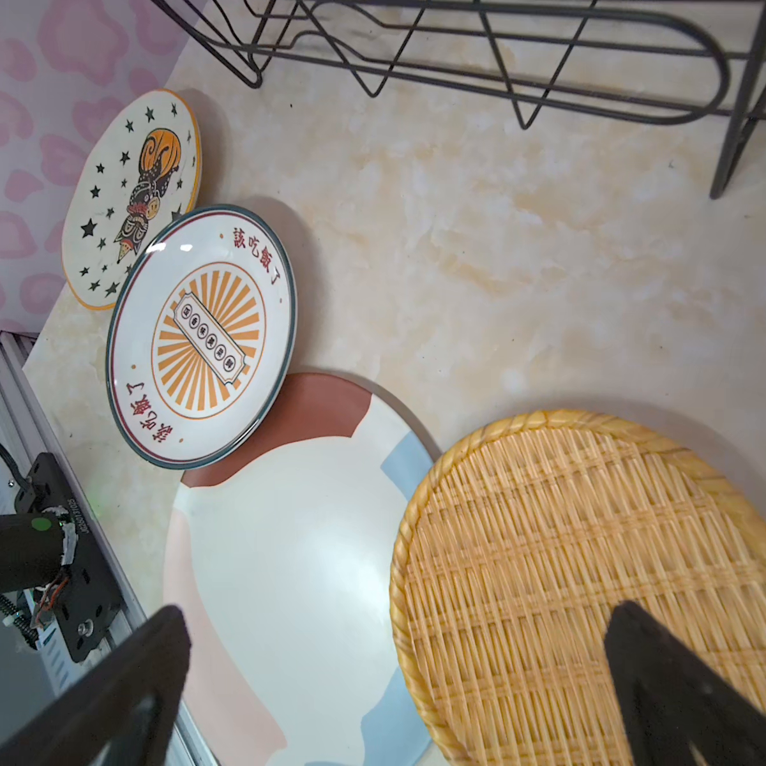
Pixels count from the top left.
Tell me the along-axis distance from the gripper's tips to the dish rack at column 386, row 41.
Still 0.349 m.

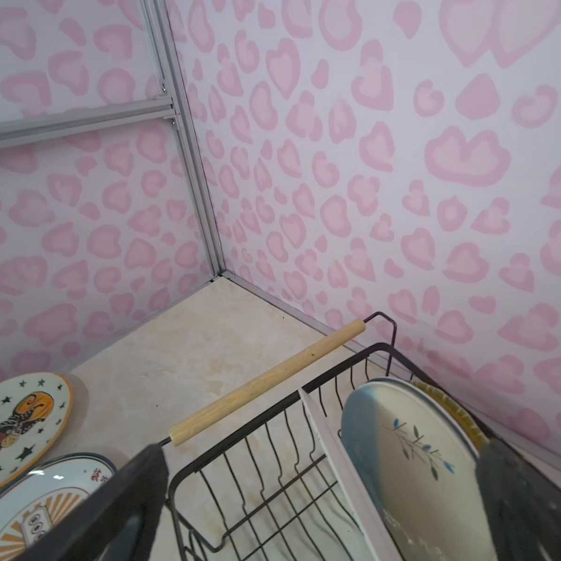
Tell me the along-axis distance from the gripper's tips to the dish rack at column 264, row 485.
Still 0.219 m.

